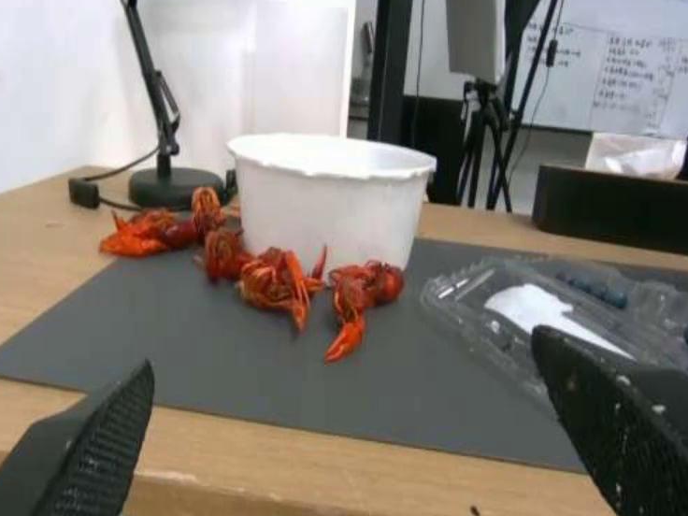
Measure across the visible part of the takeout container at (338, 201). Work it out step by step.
True size ≈ 18.0 cm
Edge pixels: (241, 201), (422, 201)
Apparent size = 422 − 241 = 181 px
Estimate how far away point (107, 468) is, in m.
0.094
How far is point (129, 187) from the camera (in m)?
0.675
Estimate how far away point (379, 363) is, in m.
0.342
